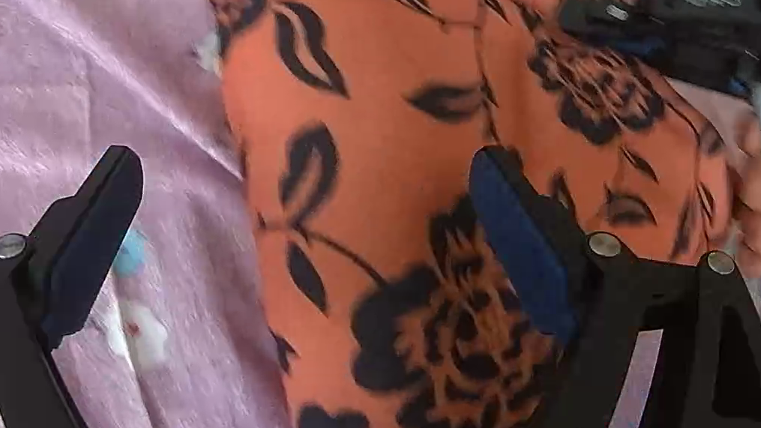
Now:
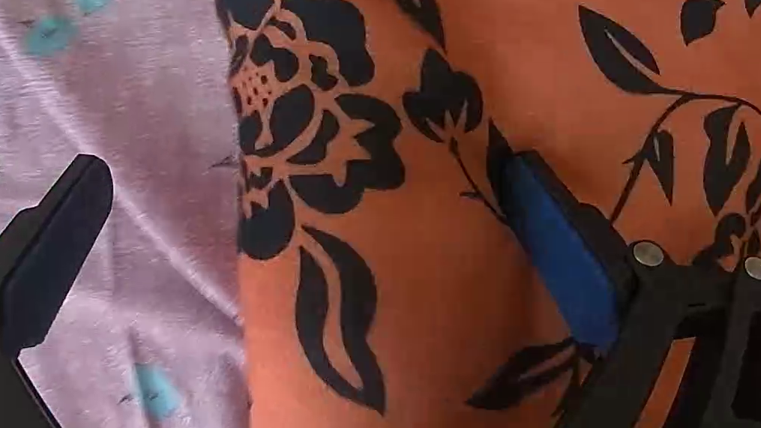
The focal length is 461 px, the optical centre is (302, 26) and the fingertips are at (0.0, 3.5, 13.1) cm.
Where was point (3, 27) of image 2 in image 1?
out of view
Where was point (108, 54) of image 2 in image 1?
out of view
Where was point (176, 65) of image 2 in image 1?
out of view
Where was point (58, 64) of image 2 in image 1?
out of view
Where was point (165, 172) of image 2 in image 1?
[143, 55]
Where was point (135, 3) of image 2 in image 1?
out of view
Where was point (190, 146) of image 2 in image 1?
[163, 44]
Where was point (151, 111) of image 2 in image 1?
[132, 22]
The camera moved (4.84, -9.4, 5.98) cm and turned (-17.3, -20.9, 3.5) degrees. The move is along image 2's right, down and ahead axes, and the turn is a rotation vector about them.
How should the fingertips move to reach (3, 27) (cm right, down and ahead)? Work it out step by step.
In image 1: out of view, so can't triangulate
Depth by eye ≈ 17.9 cm
Right of the camera ≈ -13.7 cm
Down from the camera ≈ 0.1 cm
Offset = (right, down, depth) − fingertips = (-13.7, 0.1, 17.9) − (0.0, 3.5, 13.1) = (-13.7, -3.4, 4.8) cm
Would closing now pinch that exact spot? no
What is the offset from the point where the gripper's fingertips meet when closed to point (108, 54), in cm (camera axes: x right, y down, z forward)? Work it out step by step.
In image 1: out of view, so can't triangulate
Depth by eye ≈ 16.6 cm
Right of the camera ≈ -7.5 cm
Down from the camera ≈ 1.1 cm
Offset = (right, down, depth) − fingertips = (-7.5, 1.1, 16.6) − (0.0, 3.5, 13.1) = (-7.5, -2.4, 3.5) cm
Would closing now pinch that exact spot? no
